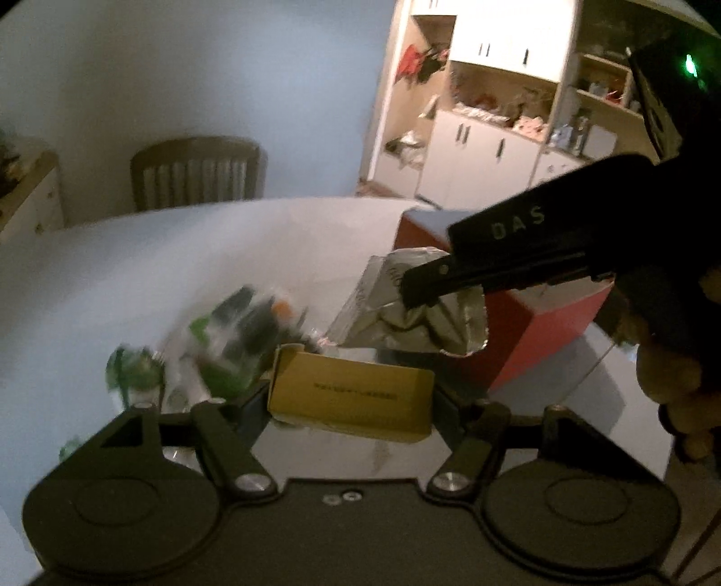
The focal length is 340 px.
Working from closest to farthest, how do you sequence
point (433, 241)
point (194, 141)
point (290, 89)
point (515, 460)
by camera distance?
point (515, 460) < point (433, 241) < point (194, 141) < point (290, 89)

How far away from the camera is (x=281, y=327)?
0.332m

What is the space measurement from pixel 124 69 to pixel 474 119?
228.7cm

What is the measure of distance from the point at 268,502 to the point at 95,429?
26.3 cm

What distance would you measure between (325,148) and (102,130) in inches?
36.14

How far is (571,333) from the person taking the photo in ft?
1.328

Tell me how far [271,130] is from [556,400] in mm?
1272

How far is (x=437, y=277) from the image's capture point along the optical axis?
0.122 m

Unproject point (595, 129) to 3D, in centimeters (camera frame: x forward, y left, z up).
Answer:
(159.5, -162.5, 121.0)

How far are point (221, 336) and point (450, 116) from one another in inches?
105.37

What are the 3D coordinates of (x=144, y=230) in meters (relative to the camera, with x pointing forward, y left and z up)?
(0.469, 0.349, 0.129)

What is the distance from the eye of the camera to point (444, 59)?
7.744ft

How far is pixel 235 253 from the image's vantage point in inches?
18.12

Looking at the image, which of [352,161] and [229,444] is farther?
[352,161]

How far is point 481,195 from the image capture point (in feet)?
7.433

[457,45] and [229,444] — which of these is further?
[457,45]

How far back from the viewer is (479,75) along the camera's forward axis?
216.9cm

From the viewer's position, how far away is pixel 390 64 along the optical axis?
2.543 meters

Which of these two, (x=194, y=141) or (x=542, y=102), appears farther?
(x=542, y=102)

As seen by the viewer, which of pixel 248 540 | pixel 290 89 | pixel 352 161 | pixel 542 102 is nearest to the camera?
pixel 248 540

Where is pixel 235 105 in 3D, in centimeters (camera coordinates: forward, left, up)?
(100.6, 43.5, 73.7)

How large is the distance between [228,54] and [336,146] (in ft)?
2.071

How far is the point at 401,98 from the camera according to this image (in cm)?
277.7
